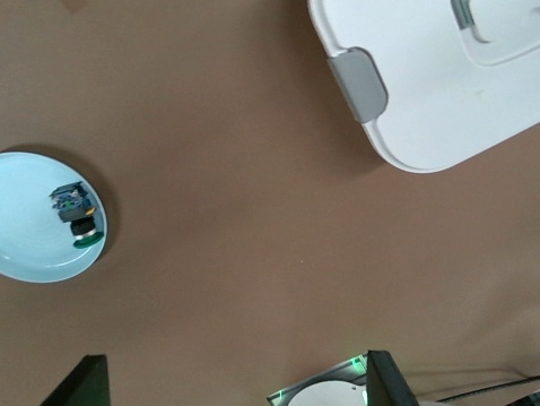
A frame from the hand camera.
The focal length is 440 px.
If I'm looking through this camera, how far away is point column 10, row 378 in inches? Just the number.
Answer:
26.6
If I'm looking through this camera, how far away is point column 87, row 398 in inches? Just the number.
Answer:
5.3
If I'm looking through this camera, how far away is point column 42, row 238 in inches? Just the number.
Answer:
22.7
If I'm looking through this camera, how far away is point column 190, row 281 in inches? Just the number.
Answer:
24.7
